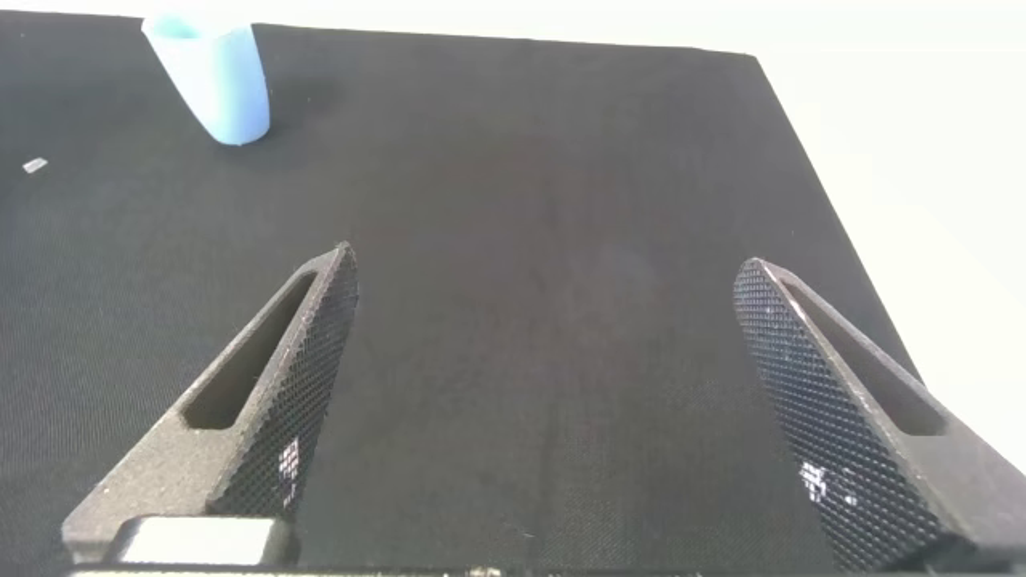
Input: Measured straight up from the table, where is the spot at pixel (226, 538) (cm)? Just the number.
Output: 21.3
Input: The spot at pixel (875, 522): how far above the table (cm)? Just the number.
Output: 20.2
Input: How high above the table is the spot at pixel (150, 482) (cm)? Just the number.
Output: 21.0
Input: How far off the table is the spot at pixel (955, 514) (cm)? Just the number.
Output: 21.5
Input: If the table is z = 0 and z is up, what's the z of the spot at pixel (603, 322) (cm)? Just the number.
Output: 0.0
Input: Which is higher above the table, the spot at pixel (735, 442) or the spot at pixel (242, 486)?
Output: spot at pixel (242, 486)
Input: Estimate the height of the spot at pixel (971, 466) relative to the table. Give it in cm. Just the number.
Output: 21.3
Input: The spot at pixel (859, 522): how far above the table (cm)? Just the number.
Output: 19.8
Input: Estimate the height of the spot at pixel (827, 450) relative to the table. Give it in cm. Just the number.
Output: 19.7
